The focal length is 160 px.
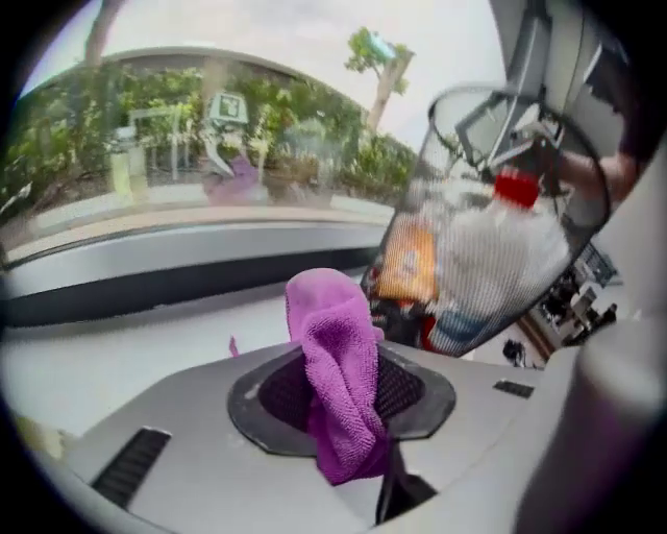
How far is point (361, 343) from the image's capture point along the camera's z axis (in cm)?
9.1

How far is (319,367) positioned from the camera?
0.087 metres

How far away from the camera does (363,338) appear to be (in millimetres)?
92
